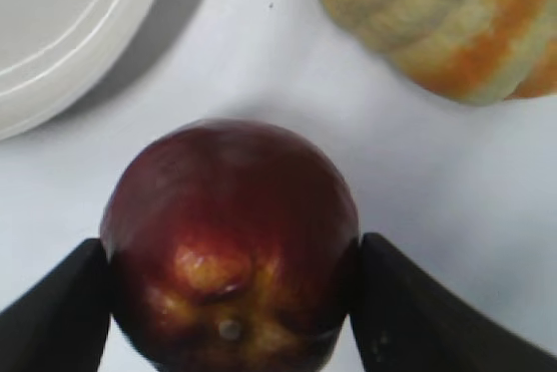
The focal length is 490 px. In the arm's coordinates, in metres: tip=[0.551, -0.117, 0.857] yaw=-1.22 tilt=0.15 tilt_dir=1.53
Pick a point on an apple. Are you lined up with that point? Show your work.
Apple: pixel (228, 259)
Going straight down, the gripper lands at: (233, 278)
Error right in the image ≈ 0.001 m
Error up in the image ≈ 0.017 m
Image right, in the arm's axes = (cos(yaw), sin(yaw)) = (cos(-1.22), sin(-1.22)) = (0.344, -0.939)
Image up, in the arm's axes = (-sin(yaw), cos(yaw)) = (0.939, 0.344)
Move = error right * image right + error up * image up = 0.001 * (0.344, -0.939) + 0.017 * (0.939, 0.344) = (0.016, 0.005) m
Goal = tip + move = (0.551, -0.117) + (0.016, 0.005) = (0.567, -0.112) m
Length of the move = sqrt(0.016^2 + 0.005^2) = 0.017 m
Lined up (within 0.02 m)? 0.017 < 0.02, so yes
